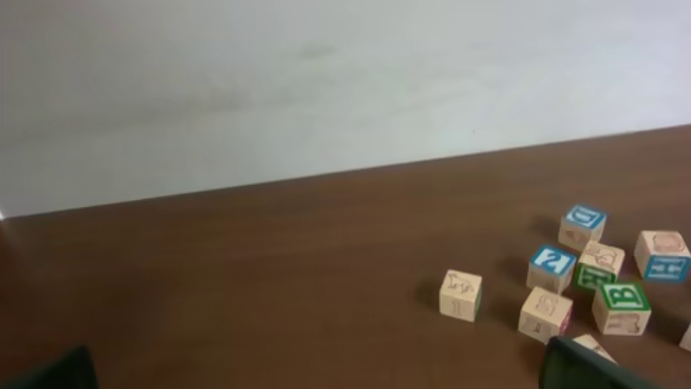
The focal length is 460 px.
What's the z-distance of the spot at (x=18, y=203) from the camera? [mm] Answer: 650 mm.
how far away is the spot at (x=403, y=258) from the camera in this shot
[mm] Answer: 482 mm.
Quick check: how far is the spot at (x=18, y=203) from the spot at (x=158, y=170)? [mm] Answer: 236 mm.
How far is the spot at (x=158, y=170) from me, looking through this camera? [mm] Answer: 620 mm.
